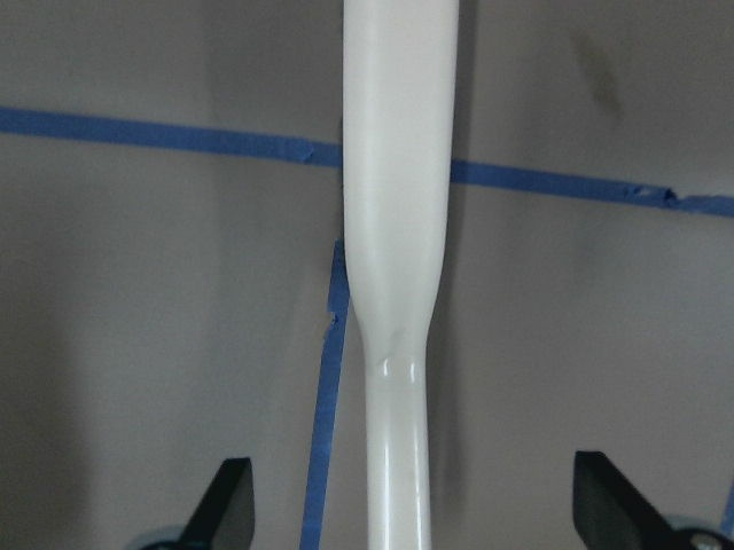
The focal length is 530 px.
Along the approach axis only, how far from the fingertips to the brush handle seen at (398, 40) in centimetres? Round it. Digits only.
5

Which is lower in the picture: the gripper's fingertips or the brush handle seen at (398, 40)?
the gripper's fingertips

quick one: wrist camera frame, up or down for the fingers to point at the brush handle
up

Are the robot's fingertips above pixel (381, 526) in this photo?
yes

